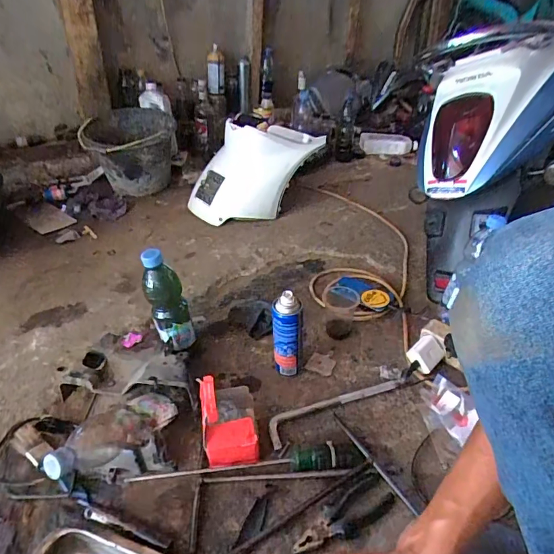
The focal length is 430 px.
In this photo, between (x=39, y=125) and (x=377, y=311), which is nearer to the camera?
(x=377, y=311)

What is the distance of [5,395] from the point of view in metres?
0.772

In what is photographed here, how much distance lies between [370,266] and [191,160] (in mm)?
803

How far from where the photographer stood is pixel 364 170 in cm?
154.2

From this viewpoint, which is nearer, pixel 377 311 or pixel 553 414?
pixel 553 414

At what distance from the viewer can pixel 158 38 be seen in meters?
1.511

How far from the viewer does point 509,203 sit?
891 mm

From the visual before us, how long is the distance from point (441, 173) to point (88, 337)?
2.722 ft

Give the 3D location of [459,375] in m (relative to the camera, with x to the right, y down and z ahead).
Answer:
(0.331, 0.178, 0.780)

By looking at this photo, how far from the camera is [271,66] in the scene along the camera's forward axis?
1720mm

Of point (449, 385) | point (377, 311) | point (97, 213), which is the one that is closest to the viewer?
point (449, 385)

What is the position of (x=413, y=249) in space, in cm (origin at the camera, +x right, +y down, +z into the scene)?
(35.9, -7.4, 113.2)

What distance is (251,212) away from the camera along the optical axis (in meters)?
1.279

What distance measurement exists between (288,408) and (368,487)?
19.0 centimetres

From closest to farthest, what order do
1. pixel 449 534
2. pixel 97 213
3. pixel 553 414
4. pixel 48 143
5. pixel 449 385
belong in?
pixel 553 414, pixel 449 534, pixel 449 385, pixel 97 213, pixel 48 143

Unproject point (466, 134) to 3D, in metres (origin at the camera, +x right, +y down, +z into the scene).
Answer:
(0.401, -0.302, 0.912)

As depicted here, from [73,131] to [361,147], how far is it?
1036 millimetres

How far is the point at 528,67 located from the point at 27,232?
130.4cm

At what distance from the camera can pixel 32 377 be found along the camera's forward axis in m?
0.804

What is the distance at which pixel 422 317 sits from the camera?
0.883 meters

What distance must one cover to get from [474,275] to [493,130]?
0.706 metres

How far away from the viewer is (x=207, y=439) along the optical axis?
2.015 feet

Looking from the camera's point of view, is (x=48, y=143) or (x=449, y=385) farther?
(x=48, y=143)
